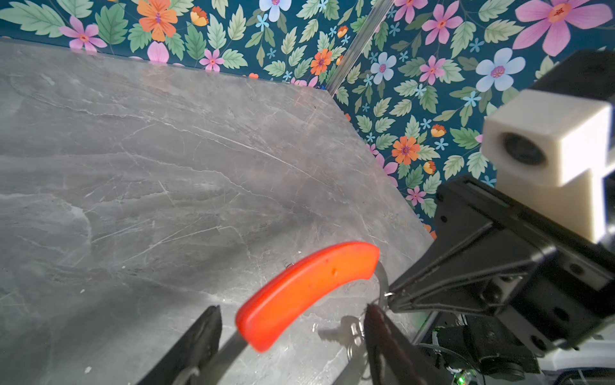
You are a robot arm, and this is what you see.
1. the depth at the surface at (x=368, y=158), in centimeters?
69.5 cm
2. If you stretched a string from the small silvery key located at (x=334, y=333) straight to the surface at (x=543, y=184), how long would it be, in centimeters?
32.9 cm
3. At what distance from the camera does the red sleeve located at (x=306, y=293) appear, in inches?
3.6 in
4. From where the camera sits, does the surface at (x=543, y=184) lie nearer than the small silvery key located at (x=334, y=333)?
yes
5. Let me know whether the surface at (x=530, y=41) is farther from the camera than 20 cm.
yes
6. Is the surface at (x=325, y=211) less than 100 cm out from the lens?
yes
